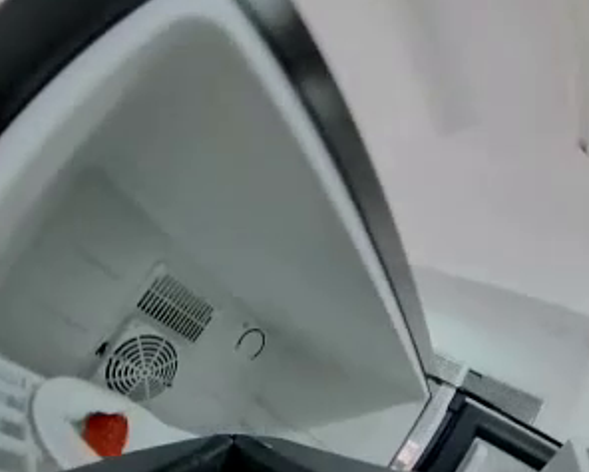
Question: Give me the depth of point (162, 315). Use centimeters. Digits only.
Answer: 27.0

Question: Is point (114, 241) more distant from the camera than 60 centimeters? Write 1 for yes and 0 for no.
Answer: 0

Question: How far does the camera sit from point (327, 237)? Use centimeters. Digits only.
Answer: 13.2

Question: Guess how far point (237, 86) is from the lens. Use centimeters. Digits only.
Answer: 8.4

